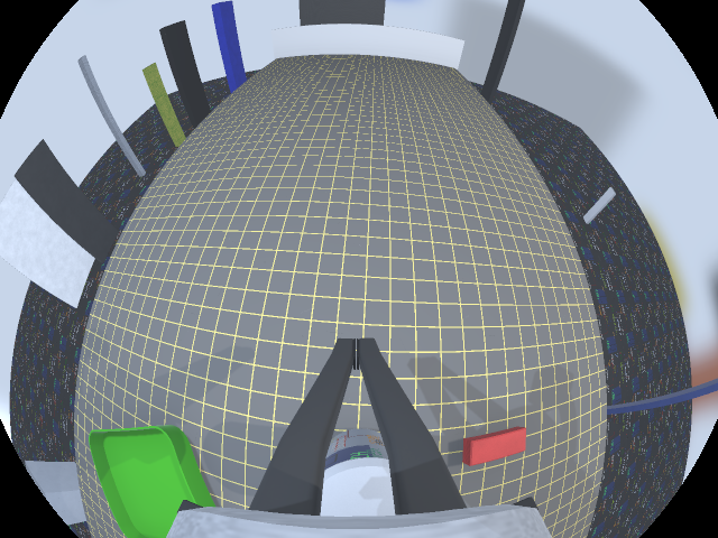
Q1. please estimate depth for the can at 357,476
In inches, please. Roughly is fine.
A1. 4 inches

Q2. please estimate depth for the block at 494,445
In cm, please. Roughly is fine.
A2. 17 centimeters

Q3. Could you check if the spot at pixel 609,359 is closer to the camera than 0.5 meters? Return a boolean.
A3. False

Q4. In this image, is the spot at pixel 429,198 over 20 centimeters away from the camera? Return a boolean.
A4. True

